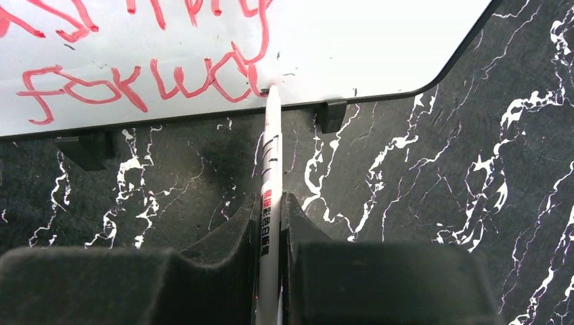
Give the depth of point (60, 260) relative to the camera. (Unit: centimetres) 3.2 centimetres
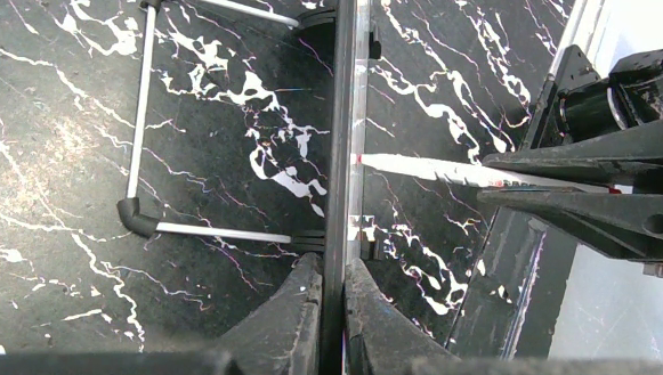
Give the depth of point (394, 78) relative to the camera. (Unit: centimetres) 41.1 centimetres
